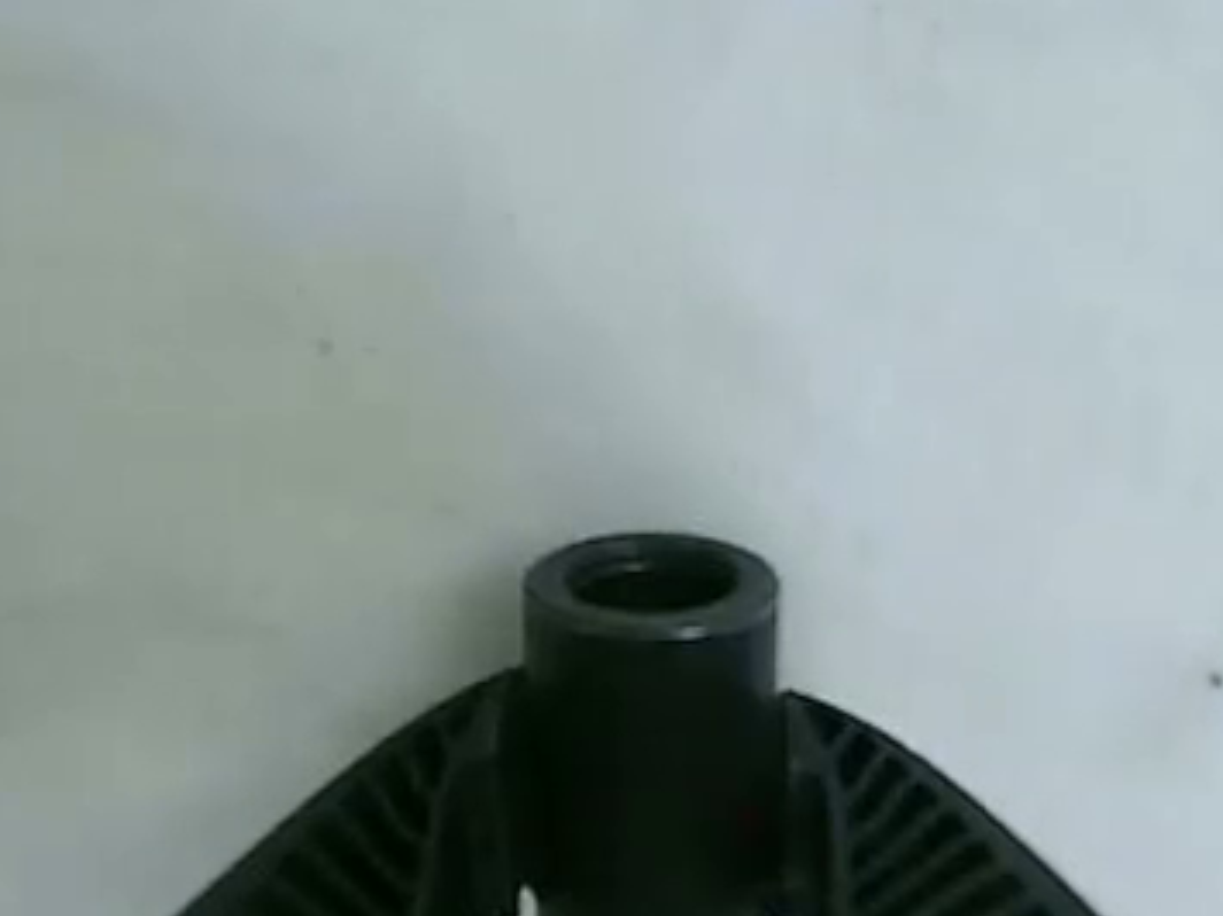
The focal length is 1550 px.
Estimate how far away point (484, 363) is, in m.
0.128
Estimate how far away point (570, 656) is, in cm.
11.5
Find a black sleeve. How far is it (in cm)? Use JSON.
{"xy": [652, 724], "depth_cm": 11.5}
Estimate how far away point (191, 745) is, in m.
0.136
